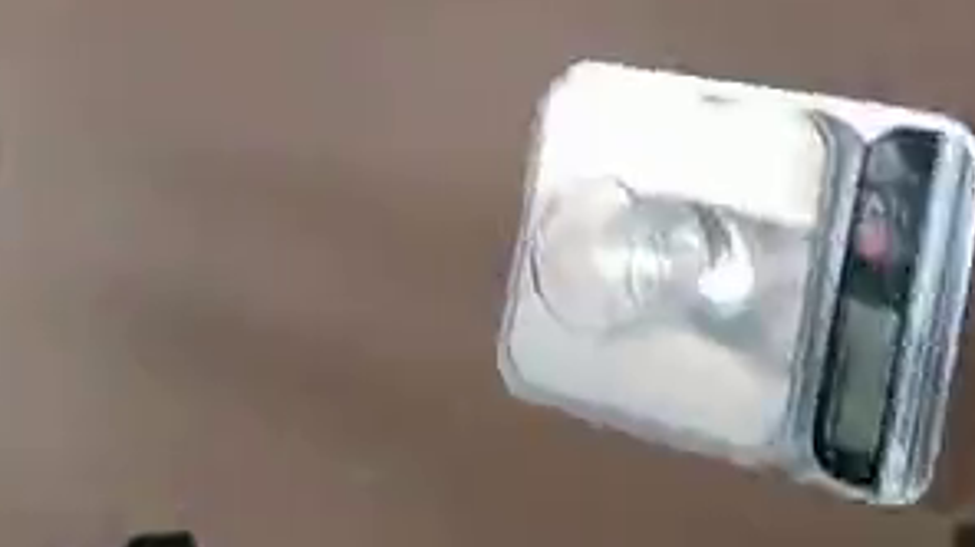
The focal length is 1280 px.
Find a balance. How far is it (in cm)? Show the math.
Location: (739, 281)
Opposite edges: (711, 451), (771, 91)
Size in pixels = √((771 − 711)² + (451 − 91)²) = 365 px
Physical size ≈ 14.5 cm
Depth = focal length × physical size / size in pixels = 1280 × 14.5 / 365 = 50.8 cm
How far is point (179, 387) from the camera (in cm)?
73.3
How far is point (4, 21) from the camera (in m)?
0.89
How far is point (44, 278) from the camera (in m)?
0.82
